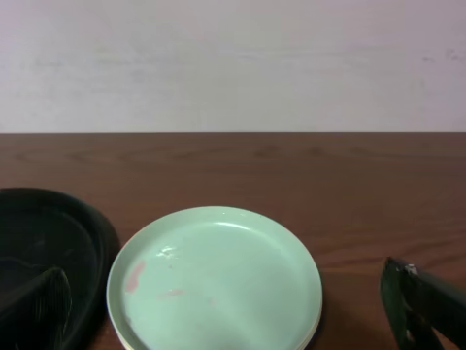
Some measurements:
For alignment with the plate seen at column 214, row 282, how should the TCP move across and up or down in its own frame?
Left 2 millimetres, down 144 millimetres.
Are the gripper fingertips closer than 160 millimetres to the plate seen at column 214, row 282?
No.
